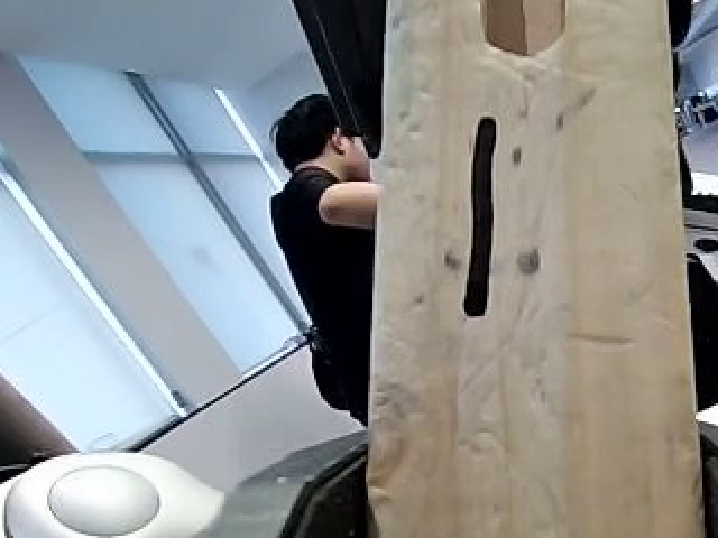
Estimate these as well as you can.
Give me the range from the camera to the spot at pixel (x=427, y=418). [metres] 0.082 metres.
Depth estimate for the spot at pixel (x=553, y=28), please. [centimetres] 9.6 centimetres.
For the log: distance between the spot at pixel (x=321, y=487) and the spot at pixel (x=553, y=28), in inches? 2.6 inches.
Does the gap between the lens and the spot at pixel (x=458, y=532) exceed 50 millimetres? Yep.
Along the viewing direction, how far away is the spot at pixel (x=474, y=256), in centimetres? 8.7 centimetres.
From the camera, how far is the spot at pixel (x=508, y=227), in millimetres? 86 millimetres.
